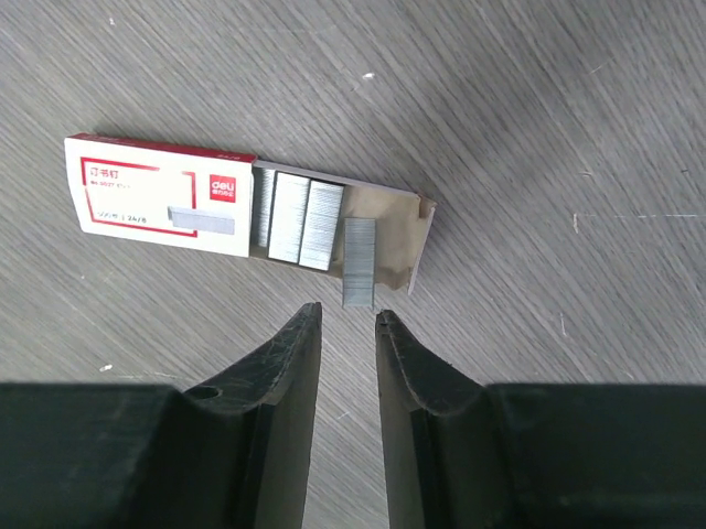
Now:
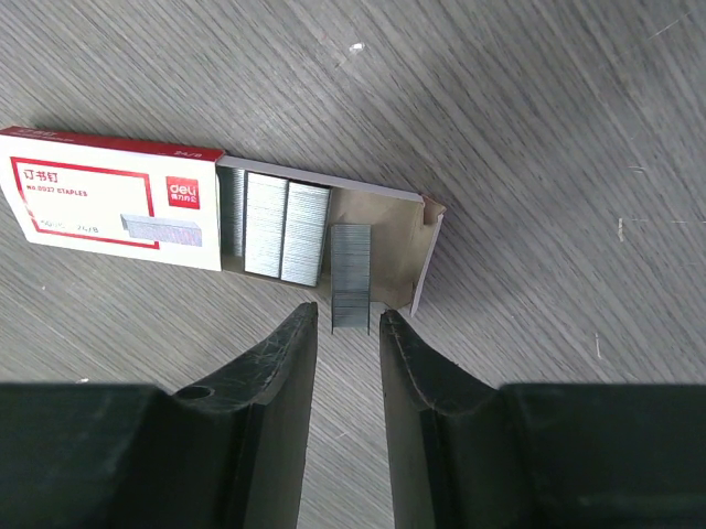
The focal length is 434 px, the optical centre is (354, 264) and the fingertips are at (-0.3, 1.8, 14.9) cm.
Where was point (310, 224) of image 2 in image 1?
[326, 216]
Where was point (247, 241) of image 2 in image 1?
[272, 231]
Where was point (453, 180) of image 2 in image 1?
[443, 182]
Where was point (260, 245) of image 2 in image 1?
[283, 234]
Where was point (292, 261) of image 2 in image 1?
[310, 248]
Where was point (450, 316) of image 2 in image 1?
[440, 299]
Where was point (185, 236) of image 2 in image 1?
[221, 225]
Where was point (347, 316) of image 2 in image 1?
[354, 296]
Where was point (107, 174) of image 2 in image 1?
[160, 172]
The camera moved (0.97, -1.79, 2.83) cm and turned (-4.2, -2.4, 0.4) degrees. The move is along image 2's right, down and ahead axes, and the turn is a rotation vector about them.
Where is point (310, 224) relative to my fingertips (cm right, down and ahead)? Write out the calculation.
Match in image 1: (326, 216)
Lens distortion: small
Without the rotation = (326, 216) rotated by (4.2, 2.4, -0.4) degrees = (344, 184)
Shift in y = 184 - 224 = -40 px
Pixels from centre = 184 - 264 = -80 px
Depth = (focal length * move down - pixels from centre * move ahead) / shift = (434 * (-1.79) - (-80) * 2.83) / (-40) = (-776.86 - (-226.4)) / (-40) = -550.46 / (-40) = 13.8 cm
Right of the camera = (x - centre x) * depth / focal length = (310 - 354) * 13.8 / 434 = -1.4 cm
Down from the camera = (y - centre y) * depth / focal length = (224 - 264) * 13.8 / 434 = -1.3 cm
From the fingertips = (right, down, depth) - fingertips = (-1.4, -1.3, 13.8) - (-0.3, 1.8, 14.9) = (-1.1, -3.1, -1.1) cm
Is that point where the fingertips would close? no
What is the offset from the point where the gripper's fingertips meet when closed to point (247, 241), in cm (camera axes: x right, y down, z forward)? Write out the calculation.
Match in image 1: (272, 231)
Lens distortion: small
Without the rotation = (272, 231) rotated by (4.2, 2.4, -0.4) degrees = (290, 200)
Shift in x = 290 - 247 = 43 px
Pixels from centre = 290 - 354 = -64 px
Depth = (focal length * move right - pixels from centre * move ahead) / shift = (434 * 0.97 - (-64) * 2.83) / 43 = (420.98 - (-181.12)) / 43 = 602.1 / 43 = 14.0 cm
Right of the camera = (x - centre x) * depth / focal length = (247 - 354) * 14.0 / 434 = -3.5 cm
Down from the camera = (y - centre y) * depth / focal length = (241 - 264) * 14.0 / 434 = -0.7 cm
From the fingertips = (right, down, depth) - fingertips = (-3.5, -0.7, 14.0) - (-0.3, 1.8, 14.9) = (-3.2, -2.5, -0.9) cm
Is that point where the fingertips would close? no
